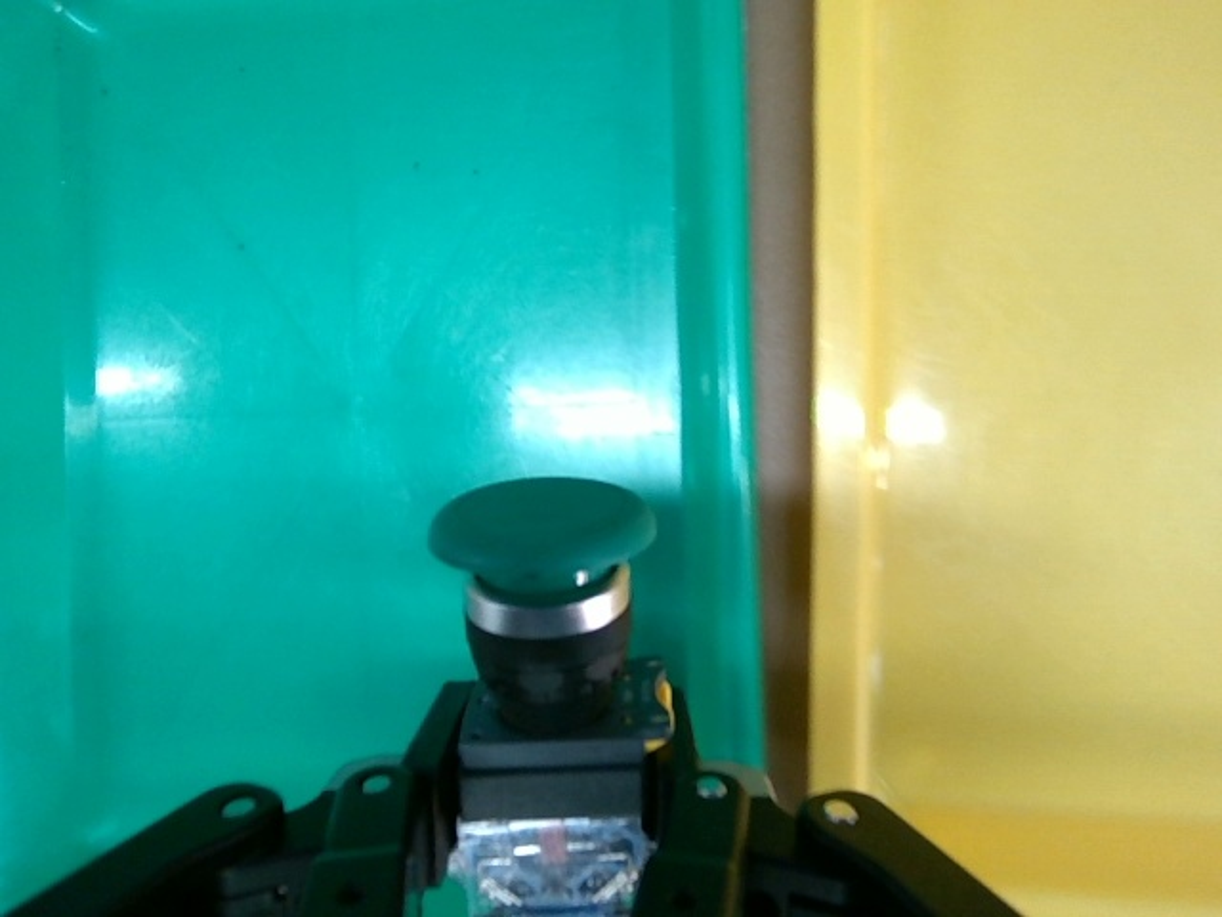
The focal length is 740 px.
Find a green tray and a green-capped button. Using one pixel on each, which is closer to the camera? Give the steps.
Green tray: pixel (350, 262), depth: about 24.3 cm
Green-capped button: pixel (537, 535), depth: about 12.2 cm
Comparison: 12.2 < 24.3
Answer: green-capped button
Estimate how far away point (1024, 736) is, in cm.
22.3
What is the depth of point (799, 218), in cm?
22.3
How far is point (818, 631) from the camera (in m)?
0.203
